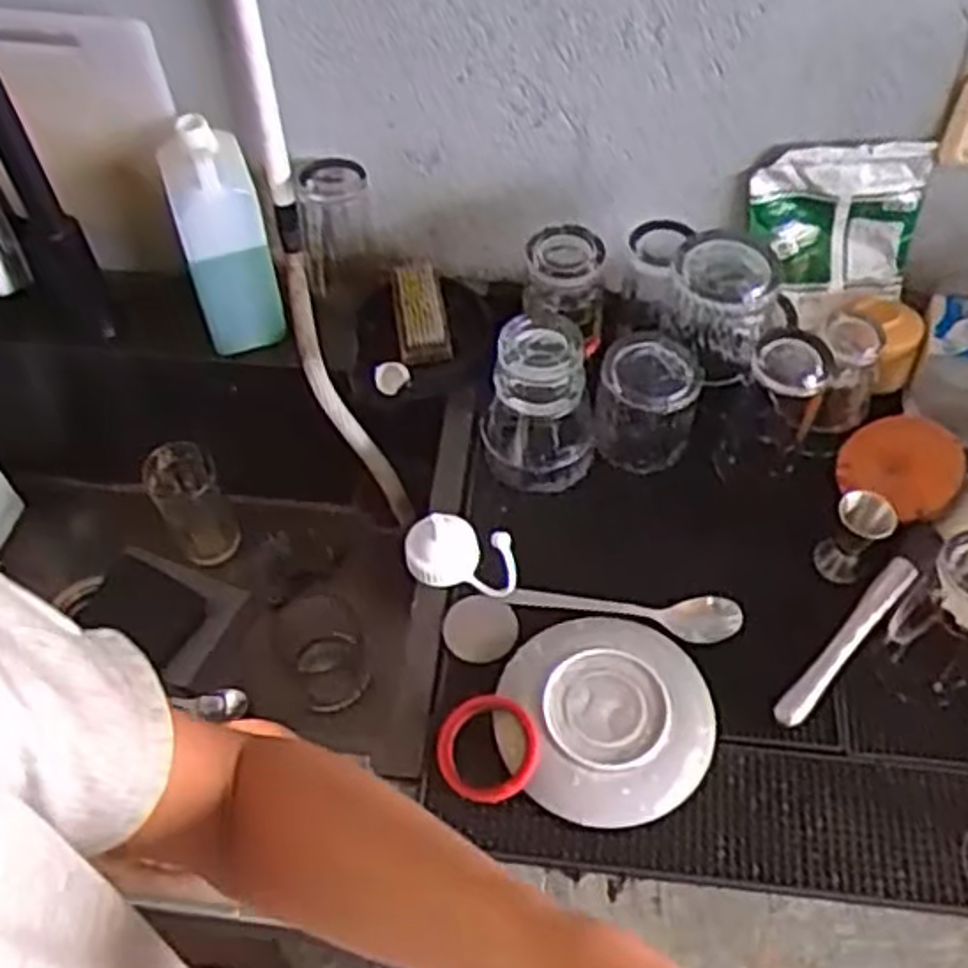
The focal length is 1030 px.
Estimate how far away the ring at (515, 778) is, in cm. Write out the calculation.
Endpoints: (488, 693), (488, 805)
Actual size ≈ 7.9 cm
Size in the image = 805 − 693 = 112 px
Depth = focal length × actual size / size in the image = 1030 × 7.9 / 112 = 72.7 cm
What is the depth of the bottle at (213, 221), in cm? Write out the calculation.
Endpoints: (188, 114), (256, 350)
Actual size ≈ 22.1 cm
Size in the image = √((256 − 188)² + (350 − 114)²) = 246 px
Depth = focal length × actual size / size in the image = 1030 × 22.1 / 246 = 92.5 cm
